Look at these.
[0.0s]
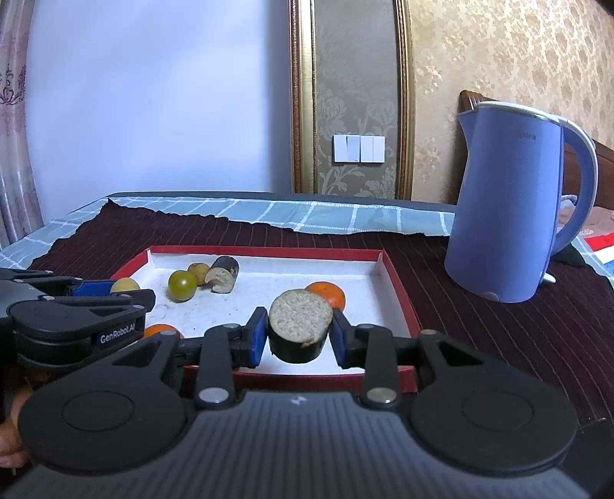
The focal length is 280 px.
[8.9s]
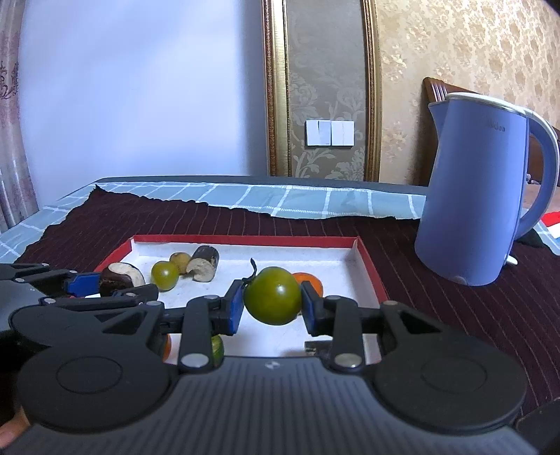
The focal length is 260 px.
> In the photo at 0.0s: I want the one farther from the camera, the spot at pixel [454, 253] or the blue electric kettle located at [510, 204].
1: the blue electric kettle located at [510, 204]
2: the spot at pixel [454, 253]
2
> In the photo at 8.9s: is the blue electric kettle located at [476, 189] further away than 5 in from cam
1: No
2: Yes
2
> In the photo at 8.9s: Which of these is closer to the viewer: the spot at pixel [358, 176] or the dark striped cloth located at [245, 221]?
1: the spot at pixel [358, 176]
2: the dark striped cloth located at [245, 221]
2
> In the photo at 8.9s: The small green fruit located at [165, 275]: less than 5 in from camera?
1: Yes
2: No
2
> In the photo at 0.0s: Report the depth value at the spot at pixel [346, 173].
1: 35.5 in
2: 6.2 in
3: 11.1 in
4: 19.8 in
1
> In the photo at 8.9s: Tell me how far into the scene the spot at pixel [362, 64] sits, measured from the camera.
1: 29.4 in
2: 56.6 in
1
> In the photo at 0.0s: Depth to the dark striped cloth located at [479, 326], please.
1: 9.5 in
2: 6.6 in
1
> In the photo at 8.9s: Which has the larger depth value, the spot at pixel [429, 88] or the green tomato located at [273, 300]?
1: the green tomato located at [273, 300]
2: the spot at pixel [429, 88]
2
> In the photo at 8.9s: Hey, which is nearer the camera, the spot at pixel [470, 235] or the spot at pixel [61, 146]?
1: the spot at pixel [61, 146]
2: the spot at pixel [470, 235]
2
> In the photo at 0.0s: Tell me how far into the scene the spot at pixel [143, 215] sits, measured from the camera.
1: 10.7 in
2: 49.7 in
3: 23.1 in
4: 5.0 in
3
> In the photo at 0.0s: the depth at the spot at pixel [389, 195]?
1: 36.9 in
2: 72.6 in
1
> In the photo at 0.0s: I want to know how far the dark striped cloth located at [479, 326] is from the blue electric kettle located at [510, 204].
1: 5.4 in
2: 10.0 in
1
